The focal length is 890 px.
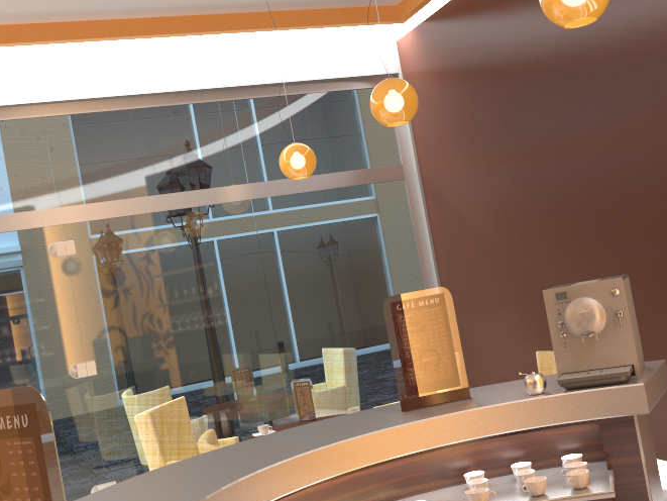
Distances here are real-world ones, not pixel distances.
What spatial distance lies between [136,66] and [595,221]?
402cm

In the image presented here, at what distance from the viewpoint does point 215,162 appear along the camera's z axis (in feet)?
25.9

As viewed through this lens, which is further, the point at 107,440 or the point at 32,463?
the point at 107,440

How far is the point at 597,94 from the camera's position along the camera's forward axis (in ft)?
19.3

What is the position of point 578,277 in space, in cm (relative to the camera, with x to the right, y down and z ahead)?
(177, 19, 644)

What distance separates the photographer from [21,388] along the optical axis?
3.94ft

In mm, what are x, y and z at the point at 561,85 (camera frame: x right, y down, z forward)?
(1595, -1153, 6285)

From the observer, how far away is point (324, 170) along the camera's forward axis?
8256 millimetres

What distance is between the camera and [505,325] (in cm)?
753

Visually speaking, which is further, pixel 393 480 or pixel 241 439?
pixel 241 439

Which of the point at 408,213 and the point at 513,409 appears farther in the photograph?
the point at 408,213

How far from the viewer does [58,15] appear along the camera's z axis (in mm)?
6864

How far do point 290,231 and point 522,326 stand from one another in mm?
2228

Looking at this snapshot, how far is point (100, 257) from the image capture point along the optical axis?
744 cm

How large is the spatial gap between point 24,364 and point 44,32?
260 centimetres

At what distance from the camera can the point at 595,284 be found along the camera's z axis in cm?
305

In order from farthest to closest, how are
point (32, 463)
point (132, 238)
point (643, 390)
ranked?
point (132, 238)
point (643, 390)
point (32, 463)

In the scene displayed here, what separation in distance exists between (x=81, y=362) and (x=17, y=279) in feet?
2.74

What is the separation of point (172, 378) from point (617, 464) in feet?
16.9

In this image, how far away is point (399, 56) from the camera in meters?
8.56

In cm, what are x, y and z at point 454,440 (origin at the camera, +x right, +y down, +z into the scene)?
(40, 63, 294)

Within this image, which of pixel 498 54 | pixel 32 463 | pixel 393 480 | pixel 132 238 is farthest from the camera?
pixel 132 238

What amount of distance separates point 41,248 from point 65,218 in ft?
1.02
